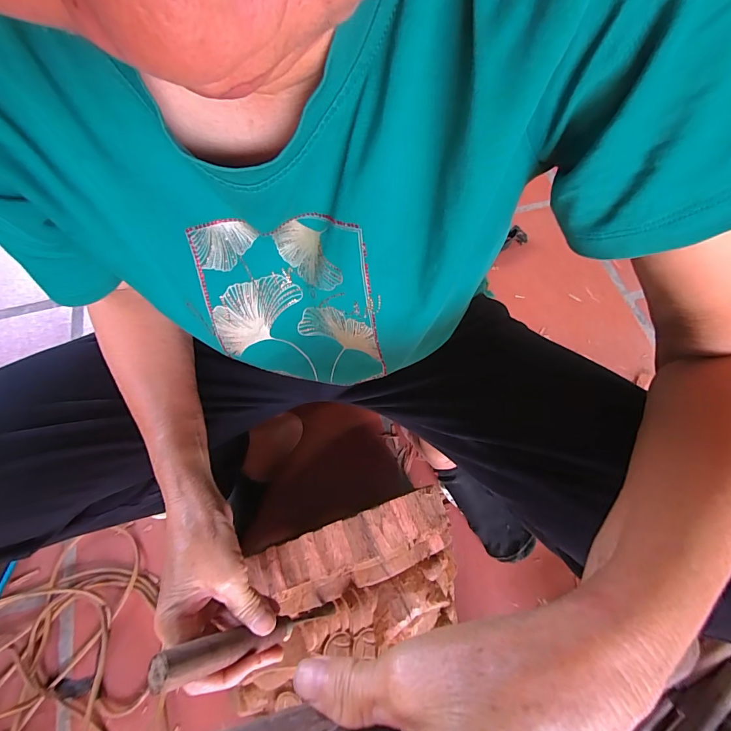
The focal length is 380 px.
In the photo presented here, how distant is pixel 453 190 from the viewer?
174 millimetres

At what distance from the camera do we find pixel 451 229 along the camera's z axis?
0.612 ft

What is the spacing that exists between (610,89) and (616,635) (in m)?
0.201

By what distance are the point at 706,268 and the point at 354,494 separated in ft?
1.721

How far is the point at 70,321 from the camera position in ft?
2.362

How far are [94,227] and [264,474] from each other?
16.46 inches

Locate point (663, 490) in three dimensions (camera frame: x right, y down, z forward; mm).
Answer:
(140, 59, 177)

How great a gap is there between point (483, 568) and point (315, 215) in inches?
21.77

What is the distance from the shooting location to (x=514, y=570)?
0.549 meters

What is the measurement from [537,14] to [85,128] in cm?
18.8

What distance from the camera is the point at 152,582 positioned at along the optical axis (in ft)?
1.756

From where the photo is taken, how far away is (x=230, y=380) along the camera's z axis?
38.6 centimetres

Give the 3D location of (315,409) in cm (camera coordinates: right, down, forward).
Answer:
(-8.4, 7.4, 62.9)

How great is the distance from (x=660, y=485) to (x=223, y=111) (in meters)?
0.275

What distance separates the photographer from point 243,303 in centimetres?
26.0

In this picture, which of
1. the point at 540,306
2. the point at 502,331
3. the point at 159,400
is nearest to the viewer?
the point at 159,400

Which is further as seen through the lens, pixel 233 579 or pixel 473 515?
pixel 473 515

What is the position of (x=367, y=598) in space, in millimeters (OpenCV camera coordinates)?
(2, 227, 366)

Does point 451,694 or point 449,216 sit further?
point 449,216

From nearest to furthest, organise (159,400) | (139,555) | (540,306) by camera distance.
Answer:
1. (159,400)
2. (139,555)
3. (540,306)

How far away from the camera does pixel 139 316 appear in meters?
0.321

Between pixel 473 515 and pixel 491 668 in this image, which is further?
pixel 473 515

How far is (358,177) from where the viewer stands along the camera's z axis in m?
0.187
